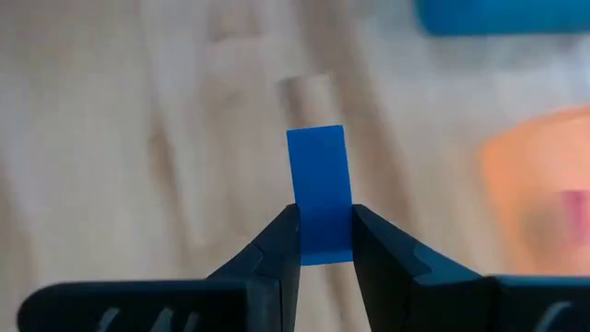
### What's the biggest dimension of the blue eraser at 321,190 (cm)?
4.4

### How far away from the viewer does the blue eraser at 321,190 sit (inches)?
3.8

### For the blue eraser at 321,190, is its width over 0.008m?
Yes

